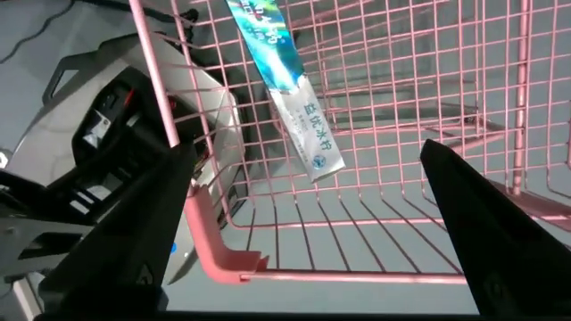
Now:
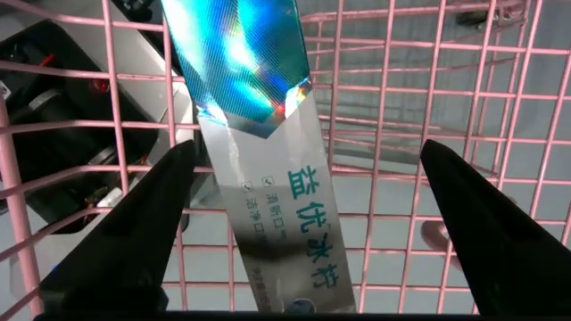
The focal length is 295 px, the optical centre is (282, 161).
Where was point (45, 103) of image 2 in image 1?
[136, 122]
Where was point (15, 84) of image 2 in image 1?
[113, 115]
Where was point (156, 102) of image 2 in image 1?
[211, 106]
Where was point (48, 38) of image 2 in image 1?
[129, 77]
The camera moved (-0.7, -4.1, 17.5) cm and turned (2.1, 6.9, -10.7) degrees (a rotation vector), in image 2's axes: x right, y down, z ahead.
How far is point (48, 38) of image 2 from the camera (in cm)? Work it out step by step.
Same point in image 1: (129, 77)
Lens distortion: small
With the camera's turn undone = (129, 77) rotated by (-2.1, -6.9, 10.7) degrees = (102, 51)
Shift in x = 102 - 48 = 54 px
Pixels from centre = 102 - 282 = -180 px
Depth = (focal length × move right - pixels from centre × move ahead) / shift = (295 × (-0.7) - (-180) × 17.5) / 54 = (-206.5 - (-3150)) / 54 = 2943.5 / 54 = 54.5 cm
